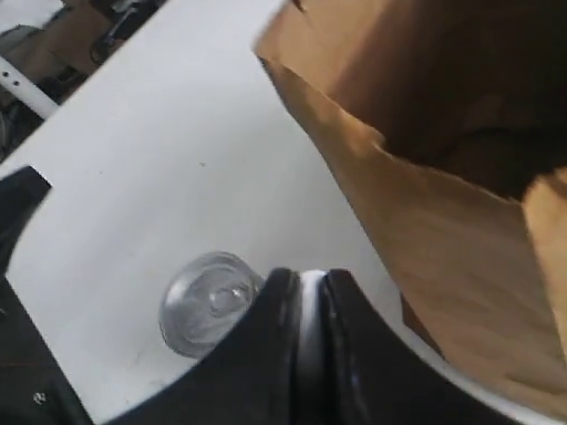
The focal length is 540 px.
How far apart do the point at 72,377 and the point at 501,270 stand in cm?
47.2

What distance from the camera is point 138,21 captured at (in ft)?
7.58

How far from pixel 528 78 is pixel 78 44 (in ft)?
7.47

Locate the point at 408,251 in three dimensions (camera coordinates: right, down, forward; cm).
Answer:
(5.9, 1.9, 25.9)

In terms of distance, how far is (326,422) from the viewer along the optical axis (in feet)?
0.27

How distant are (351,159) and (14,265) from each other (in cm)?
58.0

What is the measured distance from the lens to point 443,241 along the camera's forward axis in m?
0.22

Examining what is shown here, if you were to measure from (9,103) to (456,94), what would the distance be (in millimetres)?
2491

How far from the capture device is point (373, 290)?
0.47 meters

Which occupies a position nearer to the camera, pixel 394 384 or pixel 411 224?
pixel 394 384

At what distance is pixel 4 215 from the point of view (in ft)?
1.26

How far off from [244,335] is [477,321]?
22.4 centimetres

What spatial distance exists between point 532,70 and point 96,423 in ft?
1.58

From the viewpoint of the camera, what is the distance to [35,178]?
0.39 metres

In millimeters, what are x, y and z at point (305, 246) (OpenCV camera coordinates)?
(21, 32, 517)

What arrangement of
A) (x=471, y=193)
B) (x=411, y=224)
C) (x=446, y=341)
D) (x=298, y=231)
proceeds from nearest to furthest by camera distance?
(x=471, y=193), (x=411, y=224), (x=446, y=341), (x=298, y=231)

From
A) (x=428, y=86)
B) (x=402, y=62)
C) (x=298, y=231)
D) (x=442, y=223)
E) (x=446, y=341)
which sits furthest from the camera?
(x=298, y=231)

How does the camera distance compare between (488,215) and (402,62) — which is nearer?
(488,215)

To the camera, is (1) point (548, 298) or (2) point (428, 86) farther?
(2) point (428, 86)

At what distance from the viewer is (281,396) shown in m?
0.07

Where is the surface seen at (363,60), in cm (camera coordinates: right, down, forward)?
(5.2, -9.9, 34.7)

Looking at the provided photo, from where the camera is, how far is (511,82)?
0.43m

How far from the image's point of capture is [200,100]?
0.69 meters
